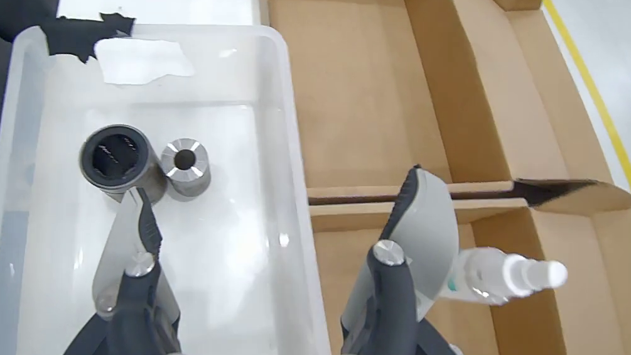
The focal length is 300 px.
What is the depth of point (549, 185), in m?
0.26
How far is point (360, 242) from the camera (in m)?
0.30
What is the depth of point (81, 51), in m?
0.23
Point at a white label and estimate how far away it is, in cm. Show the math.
Position in the image: (142, 58)
Edge pixels: (98, 61), (189, 61)
Size in the image = 189 - 98 = 91 px
Actual size ≈ 7.3 cm
Distance = focal length · actual size / size in the image = 300 · 7.3 / 91 = 24.1 cm
